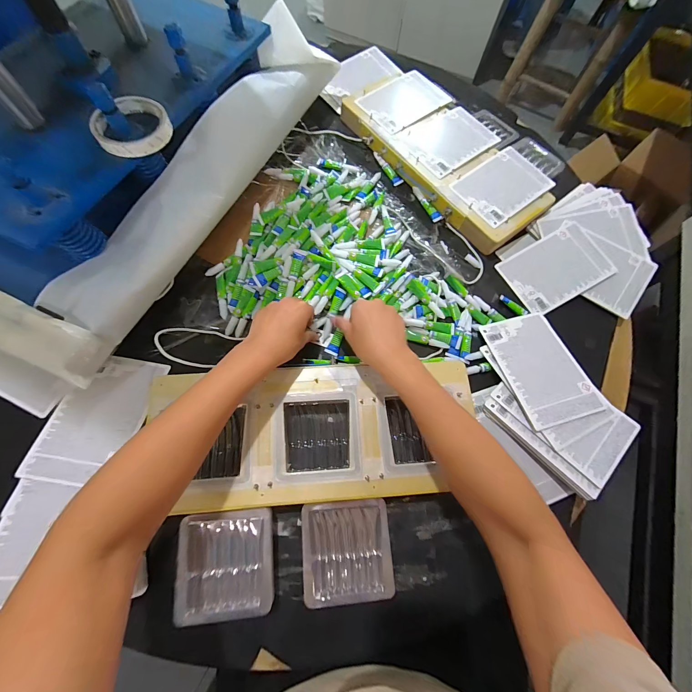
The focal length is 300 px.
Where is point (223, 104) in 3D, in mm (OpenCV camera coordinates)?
(-179, -354, 438)

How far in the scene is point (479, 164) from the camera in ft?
1.804

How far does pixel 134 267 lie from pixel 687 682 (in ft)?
2.783

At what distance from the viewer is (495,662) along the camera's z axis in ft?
1.120

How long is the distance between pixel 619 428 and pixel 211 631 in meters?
0.571

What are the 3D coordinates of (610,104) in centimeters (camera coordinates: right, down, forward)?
(156.0, -142.6, 176.7)

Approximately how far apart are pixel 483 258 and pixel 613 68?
1.923 metres

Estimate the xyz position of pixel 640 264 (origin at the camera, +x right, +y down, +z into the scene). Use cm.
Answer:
(50.8, -14.1, 51.6)

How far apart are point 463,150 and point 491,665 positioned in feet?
2.507

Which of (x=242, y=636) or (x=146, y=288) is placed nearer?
(x=242, y=636)

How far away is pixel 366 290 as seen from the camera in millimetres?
472

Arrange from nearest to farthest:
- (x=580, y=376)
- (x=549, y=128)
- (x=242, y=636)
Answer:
(x=242, y=636)
(x=580, y=376)
(x=549, y=128)

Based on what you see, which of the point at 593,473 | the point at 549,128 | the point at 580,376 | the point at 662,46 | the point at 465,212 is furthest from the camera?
the point at 549,128

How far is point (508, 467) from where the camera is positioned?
0.293m

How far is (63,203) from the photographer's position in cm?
34.0

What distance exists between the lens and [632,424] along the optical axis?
41.2 centimetres

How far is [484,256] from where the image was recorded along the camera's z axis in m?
0.529

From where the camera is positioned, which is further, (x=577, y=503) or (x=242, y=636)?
(x=577, y=503)

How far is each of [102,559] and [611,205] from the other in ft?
2.785

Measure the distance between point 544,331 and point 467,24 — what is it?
2.275m

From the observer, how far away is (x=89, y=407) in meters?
0.398

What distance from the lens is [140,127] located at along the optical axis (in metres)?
0.391

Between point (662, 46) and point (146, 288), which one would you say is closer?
point (146, 288)
